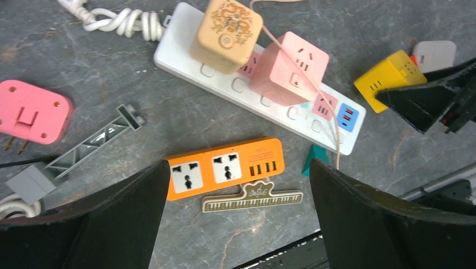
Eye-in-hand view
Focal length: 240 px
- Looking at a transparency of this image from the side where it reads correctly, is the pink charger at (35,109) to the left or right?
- Left
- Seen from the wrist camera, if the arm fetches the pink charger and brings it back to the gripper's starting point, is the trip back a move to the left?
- No
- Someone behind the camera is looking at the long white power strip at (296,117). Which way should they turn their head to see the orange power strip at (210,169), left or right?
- Left
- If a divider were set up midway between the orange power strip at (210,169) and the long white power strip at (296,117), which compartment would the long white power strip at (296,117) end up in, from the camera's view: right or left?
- Right
